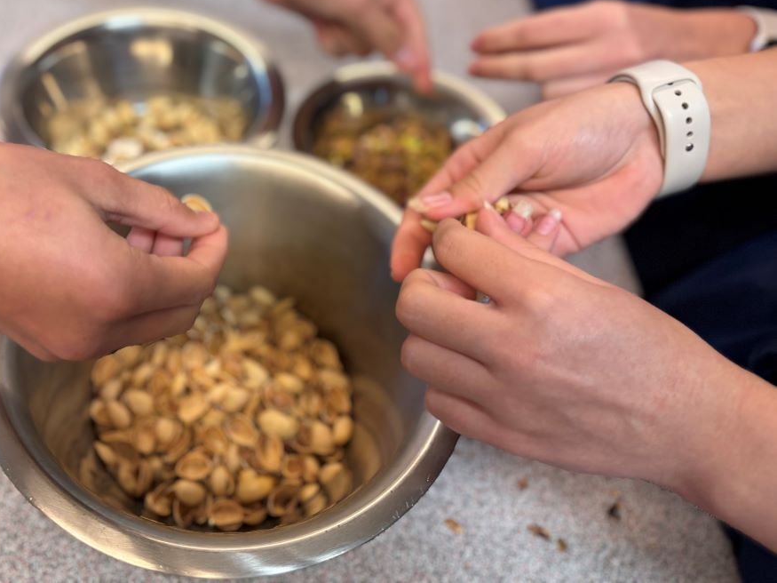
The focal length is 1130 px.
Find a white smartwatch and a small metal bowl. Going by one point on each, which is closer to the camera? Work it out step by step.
White smartwatch: at (675, 119), depth ≈ 50.6 cm
Small metal bowl: at (139, 70), depth ≈ 67.8 cm
Depths: 50.6 < 67.8
Answer: white smartwatch
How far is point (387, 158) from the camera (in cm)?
63.2
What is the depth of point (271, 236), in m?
0.55
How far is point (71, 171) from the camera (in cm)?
41.8
